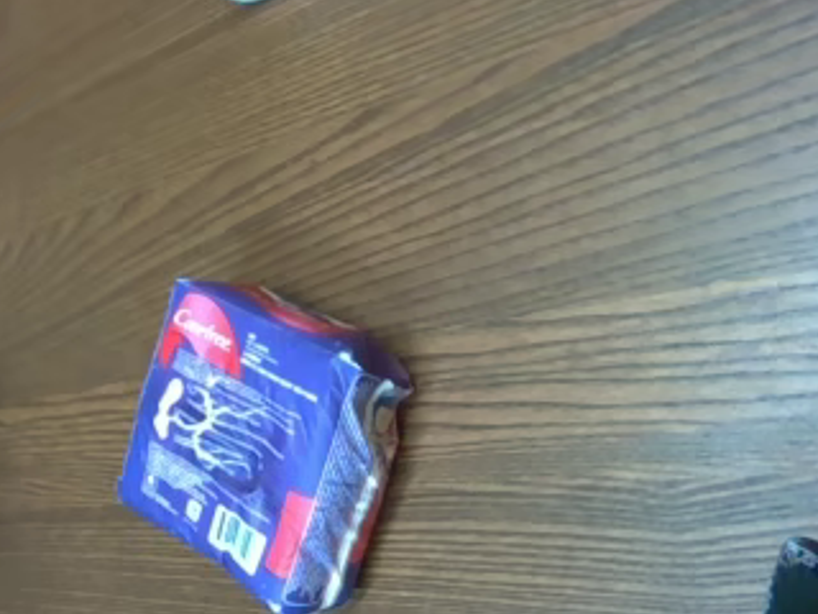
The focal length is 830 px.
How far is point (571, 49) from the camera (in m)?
0.367
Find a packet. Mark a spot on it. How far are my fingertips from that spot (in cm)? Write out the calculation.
Where the fingertips would meet: pixel (358, 582), depth: about 9.5 cm
Packet: pixel (262, 443), depth: about 36.1 cm
Ahead = object depth - fingertip depth = 36.1 - 9.5 = 26.6 cm
Right of the fingertips: about -4.3 cm
Down from the fingertips: about 3.7 cm
Total distance = sqrt(ahead^2 + right^2 + down^2) = sqrt(26.6^2 + (-4.3)^2 + 3.7^2) = 27.2 cm
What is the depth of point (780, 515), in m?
0.295
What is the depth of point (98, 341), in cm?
53.2
